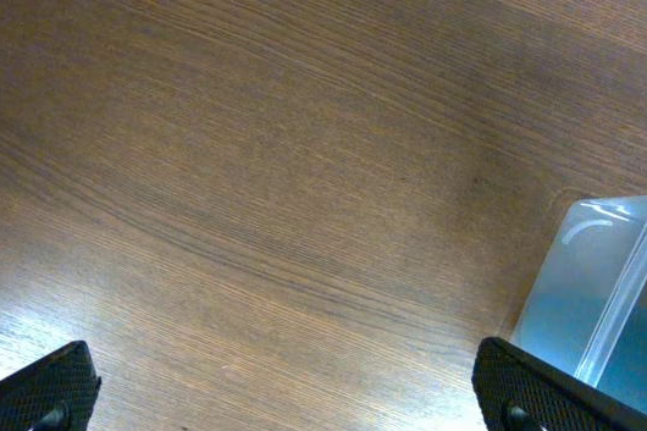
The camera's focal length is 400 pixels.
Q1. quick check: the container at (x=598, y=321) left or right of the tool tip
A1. Looks like right.

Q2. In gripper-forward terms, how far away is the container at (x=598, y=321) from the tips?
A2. Roughly 9.5 cm.

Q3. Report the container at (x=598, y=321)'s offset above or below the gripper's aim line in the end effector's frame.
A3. It's 7.0 cm down in the gripper's frame.

